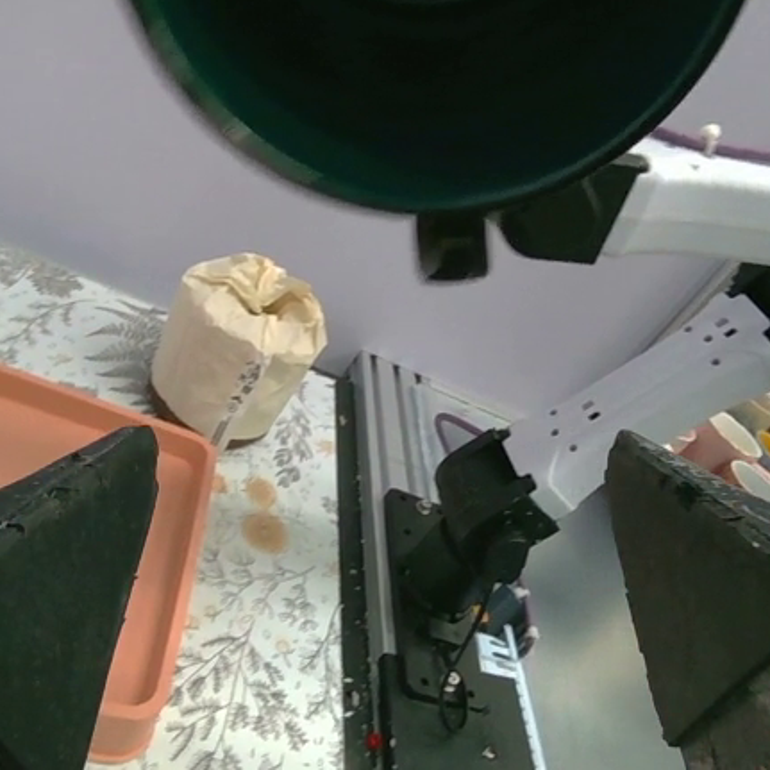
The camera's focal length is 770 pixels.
If the paper-wrapped roll were removed, would the number of items to the right of the gripper, from the camera's view, go down? Answer: no
If this photo were printed and then turned round through a full circle, which side would the paper-wrapped roll be on, left or right? Answer: left
